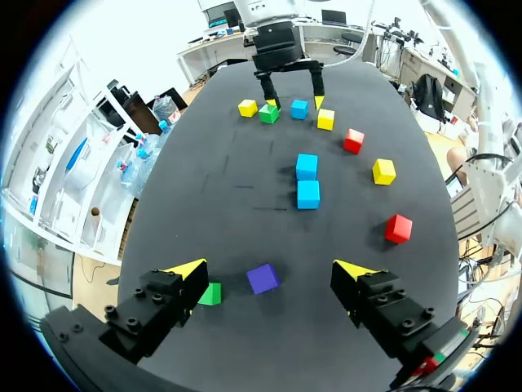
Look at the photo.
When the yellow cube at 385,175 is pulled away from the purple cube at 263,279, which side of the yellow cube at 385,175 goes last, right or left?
Left
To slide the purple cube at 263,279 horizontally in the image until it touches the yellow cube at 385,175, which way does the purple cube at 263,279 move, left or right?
Right
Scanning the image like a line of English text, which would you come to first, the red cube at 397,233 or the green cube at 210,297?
The green cube
